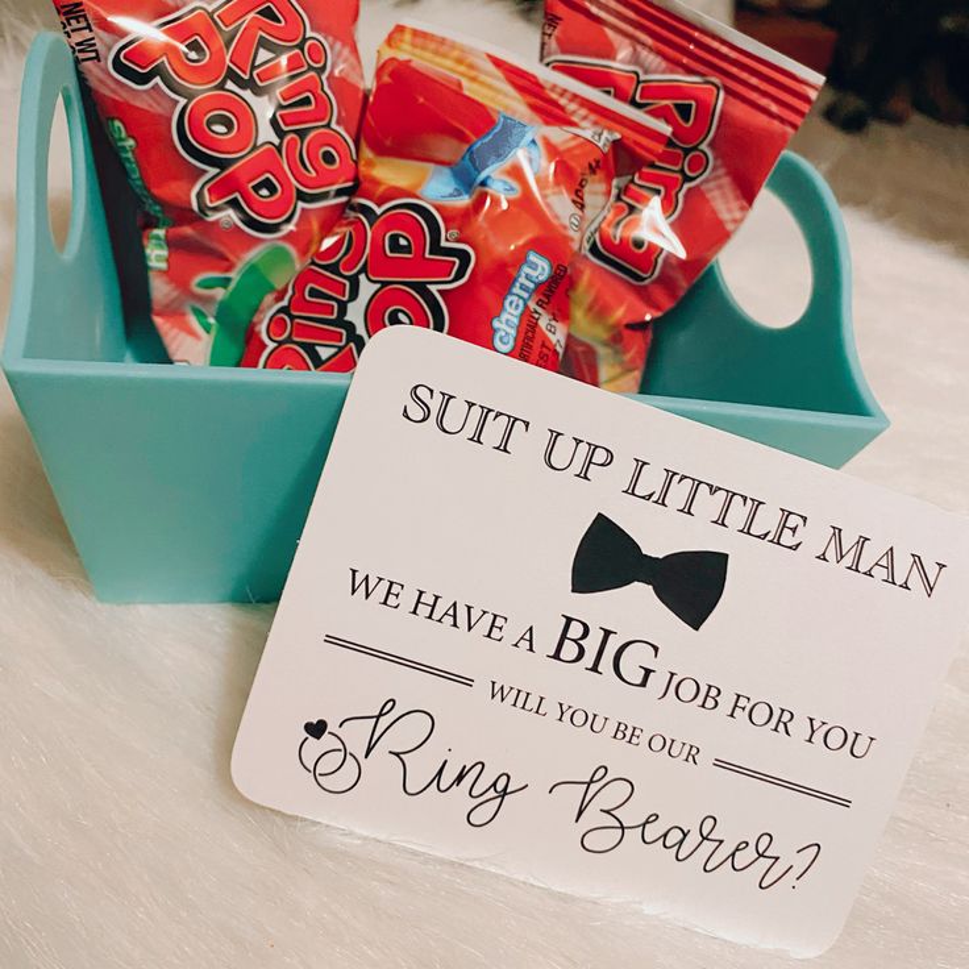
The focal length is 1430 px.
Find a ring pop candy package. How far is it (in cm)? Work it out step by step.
Pixel: (461, 207)
Edge pixels: (291, 369), (579, 84)
Size in the image = √((579 - 291)² + (369 - 84)²) = 405 px
Physical size ≈ 9.0 cm
Distance = focal length · physical size / size in the image = 1430 · 9.0 / 405 = 31.8 cm
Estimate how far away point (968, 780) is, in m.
0.314
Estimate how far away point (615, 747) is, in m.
0.277
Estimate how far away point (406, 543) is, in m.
0.272
